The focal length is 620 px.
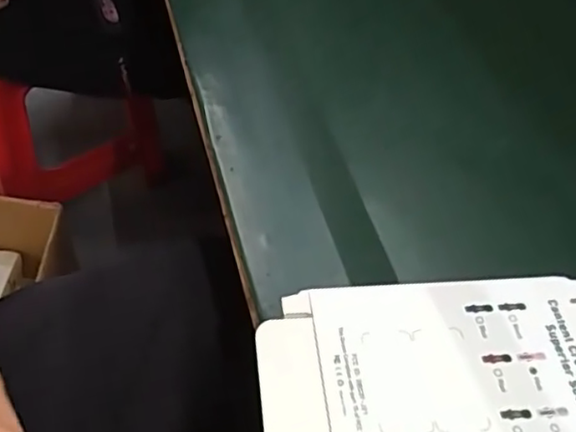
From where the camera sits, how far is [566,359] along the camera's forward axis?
334mm

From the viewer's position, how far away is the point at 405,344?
1.086ft

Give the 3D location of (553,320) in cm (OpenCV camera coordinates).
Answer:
(13.4, 5.2, 34.6)

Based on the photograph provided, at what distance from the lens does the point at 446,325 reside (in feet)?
1.109

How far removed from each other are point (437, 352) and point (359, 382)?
0.044m

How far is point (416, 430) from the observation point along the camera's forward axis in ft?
1.007

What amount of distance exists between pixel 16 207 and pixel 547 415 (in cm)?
82.8

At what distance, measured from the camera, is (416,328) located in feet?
1.100

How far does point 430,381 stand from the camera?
1.053 ft

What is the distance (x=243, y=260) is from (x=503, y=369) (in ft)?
0.546

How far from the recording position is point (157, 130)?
137.0cm

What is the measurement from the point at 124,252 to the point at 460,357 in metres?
0.316

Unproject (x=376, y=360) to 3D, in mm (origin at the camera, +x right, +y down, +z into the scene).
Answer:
(42, 70, 325)

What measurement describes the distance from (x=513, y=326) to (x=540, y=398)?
0.036 metres

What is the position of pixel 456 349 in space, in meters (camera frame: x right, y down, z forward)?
(0.082, 0.065, 0.331)

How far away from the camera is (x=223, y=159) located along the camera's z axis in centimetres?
44.8

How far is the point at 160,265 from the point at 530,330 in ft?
0.918

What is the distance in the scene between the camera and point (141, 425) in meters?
0.480
